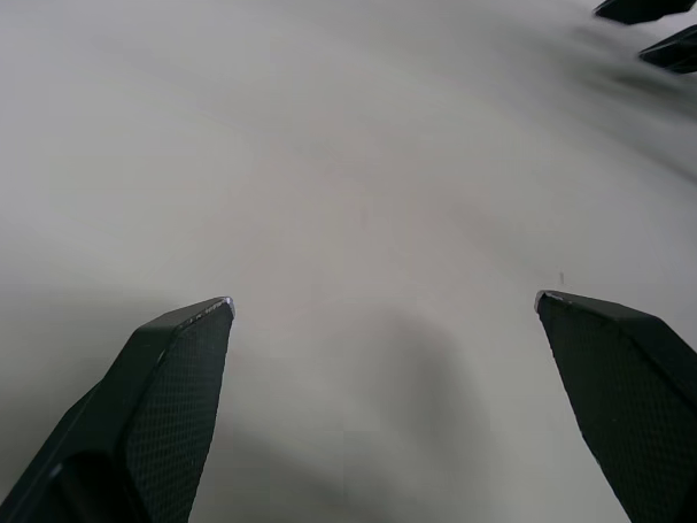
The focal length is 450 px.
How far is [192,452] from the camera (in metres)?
0.075

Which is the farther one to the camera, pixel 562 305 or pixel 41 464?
pixel 562 305

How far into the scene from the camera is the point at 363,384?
11.2cm

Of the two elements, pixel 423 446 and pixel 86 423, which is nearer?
pixel 86 423

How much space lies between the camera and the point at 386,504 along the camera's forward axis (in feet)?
0.312

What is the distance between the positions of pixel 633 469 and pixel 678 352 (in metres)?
0.020

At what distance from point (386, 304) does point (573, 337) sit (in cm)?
5.4

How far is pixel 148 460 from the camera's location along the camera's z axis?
0.061 m

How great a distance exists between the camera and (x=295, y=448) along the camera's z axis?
0.098 meters

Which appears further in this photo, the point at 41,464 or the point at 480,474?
the point at 480,474

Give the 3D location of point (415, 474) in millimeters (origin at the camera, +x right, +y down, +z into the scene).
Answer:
(15, 48, 100)

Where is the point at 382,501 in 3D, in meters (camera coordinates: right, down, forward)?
(0.007, 0.052, 0.096)

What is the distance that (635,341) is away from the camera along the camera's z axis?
0.224ft

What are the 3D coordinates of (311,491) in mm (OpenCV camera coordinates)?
(-8, 49, 94)

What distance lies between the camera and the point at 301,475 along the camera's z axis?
95mm

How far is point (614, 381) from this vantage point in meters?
0.073

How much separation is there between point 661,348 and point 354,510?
6.6 cm

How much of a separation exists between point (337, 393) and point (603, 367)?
0.193 ft

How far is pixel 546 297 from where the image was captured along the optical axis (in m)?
0.100
